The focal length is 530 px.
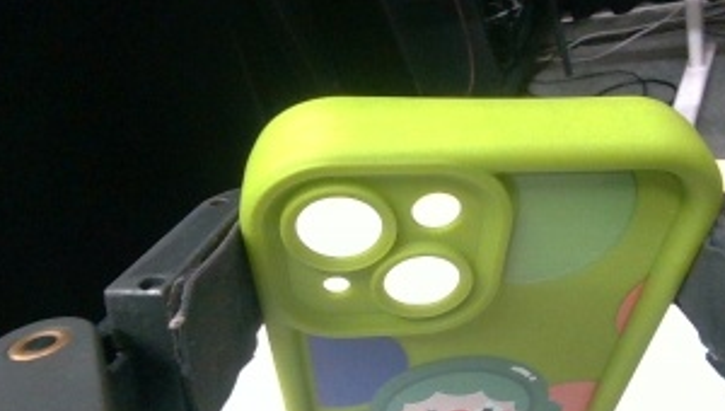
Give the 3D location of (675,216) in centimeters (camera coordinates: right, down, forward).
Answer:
(4.8, 0.2, 7.6)

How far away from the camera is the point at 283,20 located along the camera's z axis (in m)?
1.478

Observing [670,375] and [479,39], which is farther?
[479,39]

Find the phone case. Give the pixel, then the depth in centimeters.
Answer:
(477, 298), 8.4 centimeters

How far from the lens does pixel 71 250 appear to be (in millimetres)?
1141

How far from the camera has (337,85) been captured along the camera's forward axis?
1.676 m

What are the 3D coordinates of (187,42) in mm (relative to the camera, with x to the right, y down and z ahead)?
(-433, -410, 1352)

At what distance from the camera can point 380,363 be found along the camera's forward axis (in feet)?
0.321

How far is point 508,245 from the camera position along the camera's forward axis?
0.080 metres

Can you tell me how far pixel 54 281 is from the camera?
3.652ft

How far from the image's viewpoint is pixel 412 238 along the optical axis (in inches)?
3.13

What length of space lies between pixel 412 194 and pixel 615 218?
32 millimetres

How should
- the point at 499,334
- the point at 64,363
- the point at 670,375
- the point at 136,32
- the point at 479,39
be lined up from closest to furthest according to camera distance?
the point at 64,363, the point at 499,334, the point at 670,375, the point at 136,32, the point at 479,39

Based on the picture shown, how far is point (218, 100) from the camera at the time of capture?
4.709ft

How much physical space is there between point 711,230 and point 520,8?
6.174 ft

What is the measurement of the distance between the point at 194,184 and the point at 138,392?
1.367 m

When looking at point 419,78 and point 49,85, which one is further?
point 419,78

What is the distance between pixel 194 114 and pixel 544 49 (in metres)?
1.320
